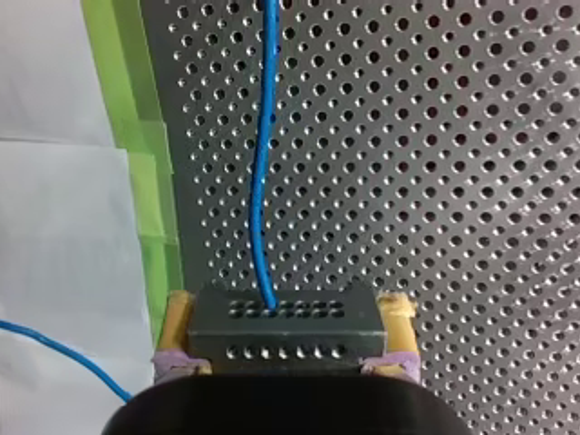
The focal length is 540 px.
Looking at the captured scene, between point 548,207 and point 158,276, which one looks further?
point 158,276

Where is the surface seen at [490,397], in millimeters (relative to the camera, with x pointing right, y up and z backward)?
(175, -158, -477)

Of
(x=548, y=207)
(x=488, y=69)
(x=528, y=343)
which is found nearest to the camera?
(x=488, y=69)

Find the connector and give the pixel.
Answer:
(285, 338)

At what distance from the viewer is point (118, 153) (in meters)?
0.474

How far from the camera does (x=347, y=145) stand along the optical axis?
42.0 centimetres

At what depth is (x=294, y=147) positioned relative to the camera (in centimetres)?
43.0

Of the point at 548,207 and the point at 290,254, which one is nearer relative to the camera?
the point at 548,207

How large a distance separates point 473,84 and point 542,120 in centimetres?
5.2

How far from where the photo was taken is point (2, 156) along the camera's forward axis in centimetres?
51.2

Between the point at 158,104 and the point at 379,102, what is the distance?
17.8cm

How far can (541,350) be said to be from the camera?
0.444m

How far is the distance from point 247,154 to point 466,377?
27.0 centimetres

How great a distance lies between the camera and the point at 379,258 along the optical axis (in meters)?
0.453

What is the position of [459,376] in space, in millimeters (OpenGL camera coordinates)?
(147, -137, -473)

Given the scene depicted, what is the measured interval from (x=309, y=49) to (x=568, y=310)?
280mm

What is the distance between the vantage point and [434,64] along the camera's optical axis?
0.380 metres

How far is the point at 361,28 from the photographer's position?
38.3 centimetres
